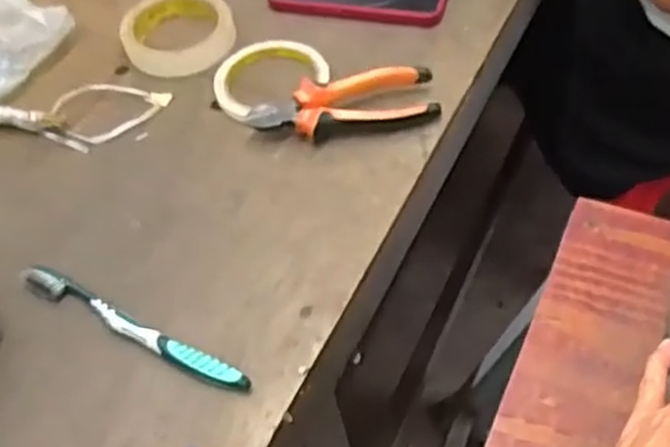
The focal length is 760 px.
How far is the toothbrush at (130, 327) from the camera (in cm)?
50.7
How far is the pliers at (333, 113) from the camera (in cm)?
62.0
